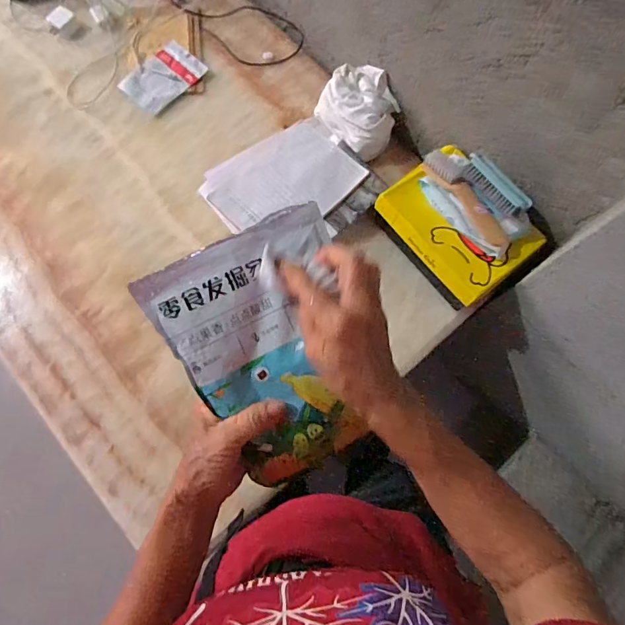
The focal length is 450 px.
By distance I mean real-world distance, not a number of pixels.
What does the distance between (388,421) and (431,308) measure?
1.684 feet

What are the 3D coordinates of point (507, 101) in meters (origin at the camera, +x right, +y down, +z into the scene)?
(0.304, -0.329, 0.696)

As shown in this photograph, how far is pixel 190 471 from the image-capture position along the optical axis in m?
0.359

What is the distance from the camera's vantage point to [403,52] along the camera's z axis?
2.682 ft

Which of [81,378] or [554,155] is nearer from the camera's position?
[554,155]

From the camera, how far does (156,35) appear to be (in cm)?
99.2

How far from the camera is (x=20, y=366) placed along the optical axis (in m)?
0.790

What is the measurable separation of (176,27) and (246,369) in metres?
0.952

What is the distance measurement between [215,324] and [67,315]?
58.2 cm

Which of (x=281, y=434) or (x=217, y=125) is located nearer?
(x=281, y=434)

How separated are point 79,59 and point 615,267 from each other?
1119mm

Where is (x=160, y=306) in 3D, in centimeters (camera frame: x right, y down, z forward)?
(-12.6, -0.5, 36.9)

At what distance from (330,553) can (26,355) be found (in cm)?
66.8

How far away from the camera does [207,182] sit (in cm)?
88.3

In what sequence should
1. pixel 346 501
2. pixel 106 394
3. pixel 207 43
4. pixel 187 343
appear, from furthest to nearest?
pixel 207 43 > pixel 106 394 > pixel 346 501 > pixel 187 343

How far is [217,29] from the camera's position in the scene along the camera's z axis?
1.023 m

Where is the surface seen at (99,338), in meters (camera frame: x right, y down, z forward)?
(-0.388, 0.048, 0.814)

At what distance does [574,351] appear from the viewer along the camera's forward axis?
0.779 m

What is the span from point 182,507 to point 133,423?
467 millimetres

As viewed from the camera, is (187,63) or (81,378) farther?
(187,63)

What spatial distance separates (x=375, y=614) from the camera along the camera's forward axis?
10.93 inches

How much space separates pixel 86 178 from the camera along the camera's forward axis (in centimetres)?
89.7

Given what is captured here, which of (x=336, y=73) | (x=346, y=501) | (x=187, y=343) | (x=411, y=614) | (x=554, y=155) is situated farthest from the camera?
(x=336, y=73)
